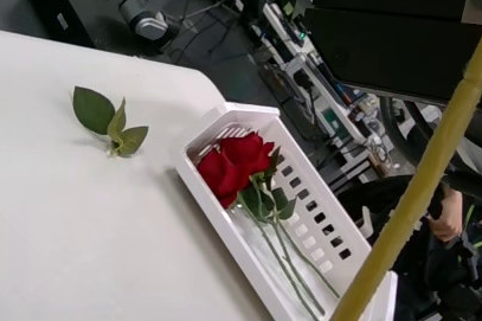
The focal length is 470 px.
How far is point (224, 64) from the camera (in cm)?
433.1
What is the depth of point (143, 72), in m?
0.787
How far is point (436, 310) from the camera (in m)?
1.030
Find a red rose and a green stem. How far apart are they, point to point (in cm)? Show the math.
Red rose: at (252, 153), depth ≈ 66.4 cm
Green stem: at (241, 200), depth ≈ 67.5 cm
Difference across the image ≈ 7.2 cm
Depth difference = 67.5 - 66.4 = 1.1 cm
Straight-line distance = sqrt(difference across the image^2 + depth difference^2) = sqrt(7.2^2 + 1.1^2) = 7.3 cm
